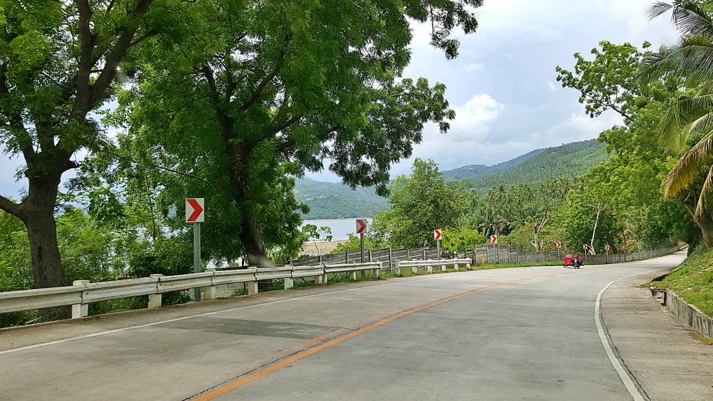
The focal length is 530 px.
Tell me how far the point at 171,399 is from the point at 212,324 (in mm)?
4762

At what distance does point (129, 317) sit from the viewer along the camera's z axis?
36.0ft

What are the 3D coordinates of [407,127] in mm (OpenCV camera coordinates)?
(2371, -3381, 24601)

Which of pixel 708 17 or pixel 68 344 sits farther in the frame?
pixel 708 17

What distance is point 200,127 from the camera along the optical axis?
1777cm

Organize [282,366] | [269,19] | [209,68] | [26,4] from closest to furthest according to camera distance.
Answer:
[282,366] < [26,4] < [269,19] < [209,68]

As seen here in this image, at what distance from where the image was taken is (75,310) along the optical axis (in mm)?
10644

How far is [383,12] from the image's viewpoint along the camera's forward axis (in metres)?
13.5

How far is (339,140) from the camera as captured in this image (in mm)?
21656

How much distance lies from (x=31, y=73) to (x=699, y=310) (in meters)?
15.5

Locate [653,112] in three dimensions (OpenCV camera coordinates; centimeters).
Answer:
(1562, -465, 2715)

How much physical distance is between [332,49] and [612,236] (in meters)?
74.4

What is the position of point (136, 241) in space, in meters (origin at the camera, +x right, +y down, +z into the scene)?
(-8.84, 1.64, 21.72)

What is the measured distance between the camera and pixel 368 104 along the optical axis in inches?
775

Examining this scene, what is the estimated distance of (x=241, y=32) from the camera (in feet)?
55.6

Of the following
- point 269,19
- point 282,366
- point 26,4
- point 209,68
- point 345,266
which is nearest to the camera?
point 282,366

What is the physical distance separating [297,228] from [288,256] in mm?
1523

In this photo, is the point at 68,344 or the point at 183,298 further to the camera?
the point at 183,298

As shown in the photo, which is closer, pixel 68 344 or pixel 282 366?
pixel 282 366

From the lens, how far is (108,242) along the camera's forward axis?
19166 millimetres

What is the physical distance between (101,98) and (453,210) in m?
41.0

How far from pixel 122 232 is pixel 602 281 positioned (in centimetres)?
2376

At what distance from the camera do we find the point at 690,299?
1305cm
